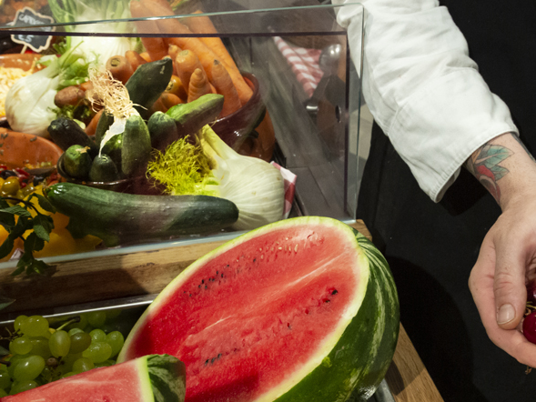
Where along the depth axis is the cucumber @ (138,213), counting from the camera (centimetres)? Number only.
93.8
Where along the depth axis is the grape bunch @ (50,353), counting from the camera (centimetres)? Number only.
81.4
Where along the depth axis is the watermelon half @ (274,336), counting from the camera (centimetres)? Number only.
74.9
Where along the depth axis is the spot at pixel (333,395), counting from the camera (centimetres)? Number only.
72.0
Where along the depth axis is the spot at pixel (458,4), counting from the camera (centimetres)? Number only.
101.7
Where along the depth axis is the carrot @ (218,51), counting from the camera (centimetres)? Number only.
100.7
